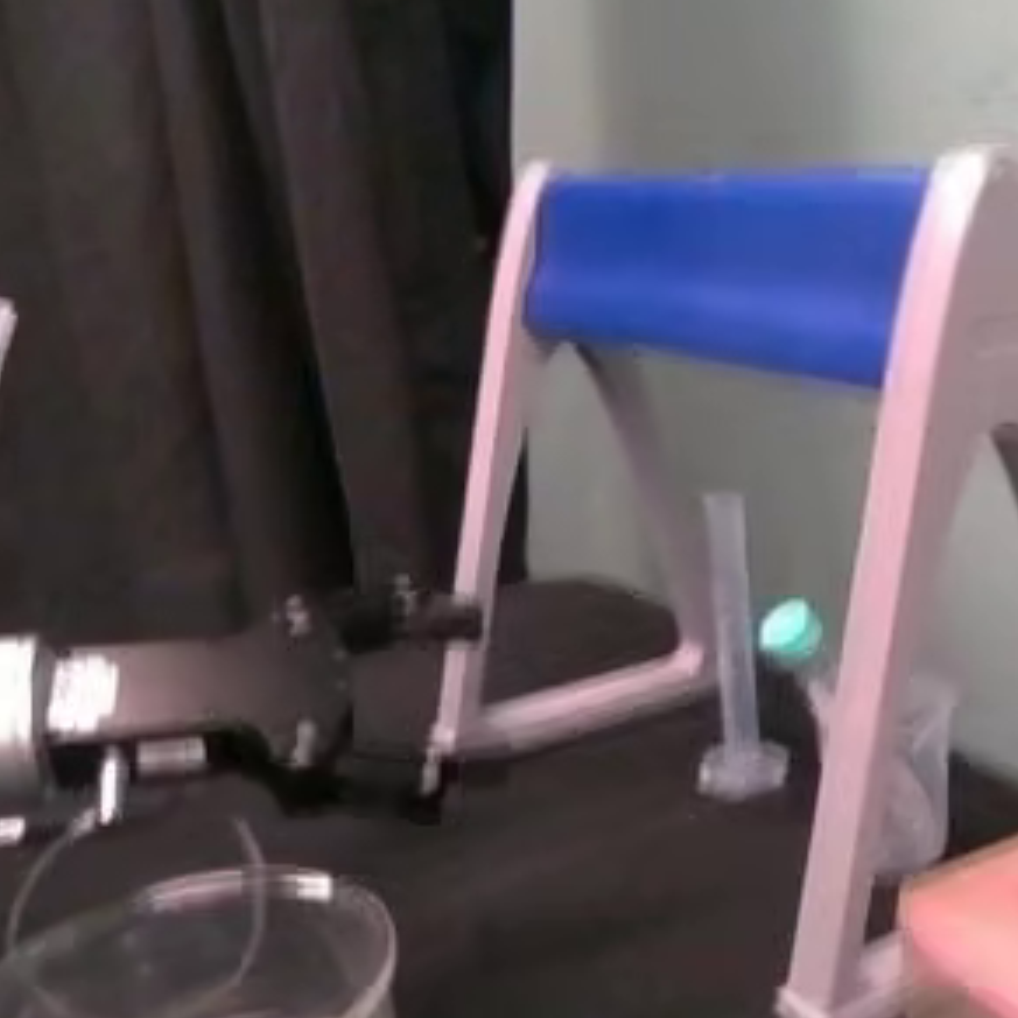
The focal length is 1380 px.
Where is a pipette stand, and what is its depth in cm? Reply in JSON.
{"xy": [893, 281], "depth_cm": 42.7}
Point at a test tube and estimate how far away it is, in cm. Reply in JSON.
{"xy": [746, 767], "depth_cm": 64.0}
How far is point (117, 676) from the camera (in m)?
0.459
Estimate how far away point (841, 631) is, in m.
1.174
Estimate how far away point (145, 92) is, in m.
1.073
